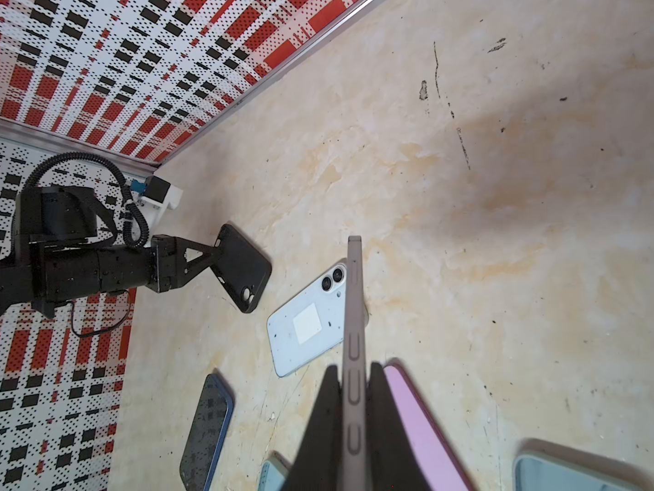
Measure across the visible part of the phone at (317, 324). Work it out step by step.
Real span ≈ 7.5 cm
Opposite edges: (294, 296), (334, 345)
Apparent span = √((334 − 294)² + (345 − 296)²) = 63 px
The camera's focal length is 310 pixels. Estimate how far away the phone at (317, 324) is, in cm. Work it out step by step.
Depth = focal length × real span / apparent span = 310 × 7.5 / 63 = 36.9 cm
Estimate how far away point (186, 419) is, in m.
0.475
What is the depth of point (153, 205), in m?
0.433
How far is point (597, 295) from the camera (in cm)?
20.6
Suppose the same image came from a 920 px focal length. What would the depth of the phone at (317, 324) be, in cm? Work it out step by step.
Depth = focal length × real span / apparent span = 920 × 7.5 / 63 = 109.5 cm
